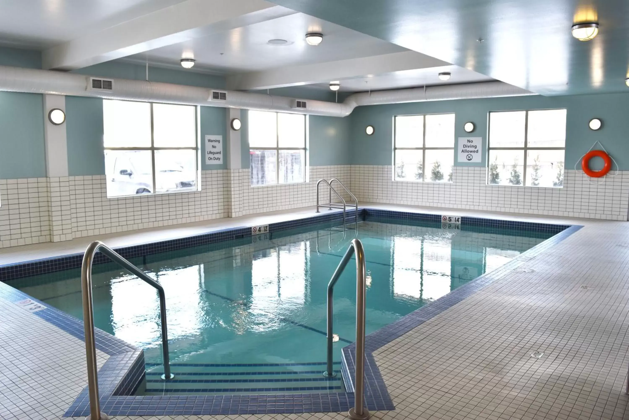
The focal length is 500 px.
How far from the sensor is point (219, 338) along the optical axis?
3996 millimetres

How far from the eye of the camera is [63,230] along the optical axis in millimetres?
6934

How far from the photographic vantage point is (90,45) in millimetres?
5621

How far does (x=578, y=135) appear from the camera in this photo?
9.22m

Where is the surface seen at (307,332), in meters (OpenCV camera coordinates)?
(-0.06, 1.01, 4.13)

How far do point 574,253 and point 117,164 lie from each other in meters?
6.54

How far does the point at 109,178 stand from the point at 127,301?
3.20 metres

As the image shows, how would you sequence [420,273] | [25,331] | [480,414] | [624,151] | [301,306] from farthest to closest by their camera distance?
[624,151]
[420,273]
[301,306]
[25,331]
[480,414]

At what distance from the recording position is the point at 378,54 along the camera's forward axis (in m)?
6.73

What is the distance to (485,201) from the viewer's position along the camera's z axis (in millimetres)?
10445

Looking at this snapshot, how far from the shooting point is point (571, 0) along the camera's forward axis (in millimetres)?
3230

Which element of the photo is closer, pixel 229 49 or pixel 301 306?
pixel 301 306

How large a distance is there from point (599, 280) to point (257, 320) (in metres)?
3.34

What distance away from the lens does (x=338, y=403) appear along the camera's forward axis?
244 centimetres

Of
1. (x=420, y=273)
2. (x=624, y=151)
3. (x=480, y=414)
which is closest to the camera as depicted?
(x=480, y=414)

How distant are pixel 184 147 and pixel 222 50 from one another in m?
2.45

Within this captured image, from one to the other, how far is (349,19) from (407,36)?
0.79m

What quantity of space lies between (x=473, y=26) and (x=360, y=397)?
299cm

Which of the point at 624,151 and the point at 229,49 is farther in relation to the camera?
the point at 624,151

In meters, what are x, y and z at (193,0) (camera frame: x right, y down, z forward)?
(-1.04, -1.80, 4.29)

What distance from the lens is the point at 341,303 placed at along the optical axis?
4.91 metres

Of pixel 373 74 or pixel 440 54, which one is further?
pixel 373 74

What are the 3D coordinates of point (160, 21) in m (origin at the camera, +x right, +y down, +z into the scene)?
(-1.44, -1.76, 4.64)
